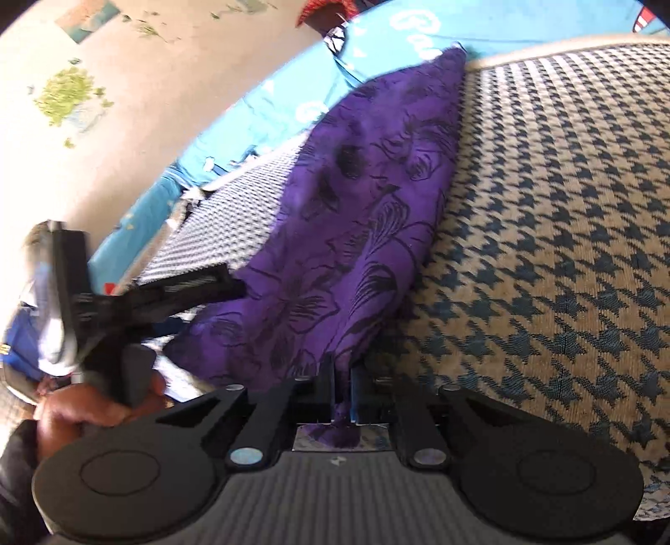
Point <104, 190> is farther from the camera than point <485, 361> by 93.3 cm.
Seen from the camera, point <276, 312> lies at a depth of 25.8 cm.
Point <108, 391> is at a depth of 15.5 cm.
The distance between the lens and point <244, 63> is 133.0 cm.
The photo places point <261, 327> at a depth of 25.8 cm.
